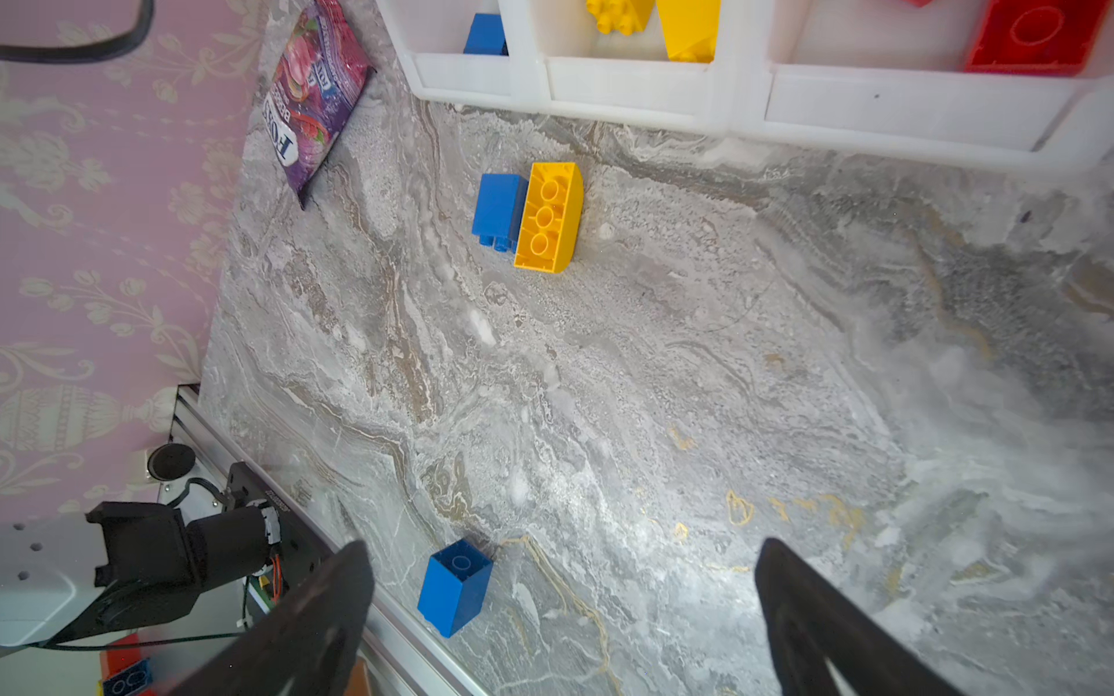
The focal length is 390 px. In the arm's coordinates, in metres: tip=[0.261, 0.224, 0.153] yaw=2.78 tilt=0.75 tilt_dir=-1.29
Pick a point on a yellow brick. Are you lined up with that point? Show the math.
Yellow brick: pixel (554, 194)
Spot straight below the gripper: (684, 466)
Offset right in the image ≈ -0.072 m
Offset up in the image ≈ 0.158 m
Image right, in the arm's axes = (cos(yaw), sin(yaw)) = (cos(2.78), sin(2.78)) = (-0.935, 0.354)
Image up, in the arm's axes = (-sin(yaw), cos(yaw)) = (-0.354, -0.935)
Move = offset right × image right + offset up × image up = -0.072 × (-0.935, 0.354) + 0.158 × (-0.354, -0.935) = (0.011, -0.173) m
Goal = tip + move = (0.261, 0.224) + (0.011, -0.173) = (0.272, 0.051) m
Distance to move = √(0.011² + (-0.173)²) = 0.173 m
Lined up (within 0.02 m)? 0.173 ≥ 0.02, so no
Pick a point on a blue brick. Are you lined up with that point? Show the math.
Blue brick: pixel (458, 571)
Spot straight below the gripper: (684, 466)
Offset right in the image ≈ -0.147 m
Offset up in the image ≈ -0.076 m
Image right, in the arm's axes = (cos(yaw), sin(yaw)) = (cos(2.78), sin(2.78)) = (-0.935, 0.354)
Image up, in the arm's axes = (-sin(yaw), cos(yaw)) = (-0.354, -0.935)
Move = offset right × image right + offset up × image up = -0.147 × (-0.935, 0.354) + (-0.076) × (-0.354, -0.935) = (0.164, 0.019) m
Goal = tip + move = (0.261, 0.224) + (0.164, 0.019) = (0.425, 0.243) m
Distance to move = √(0.164² + 0.019²) = 0.165 m
Lined up (within 0.02 m)? 0.165 ≥ 0.02, so no
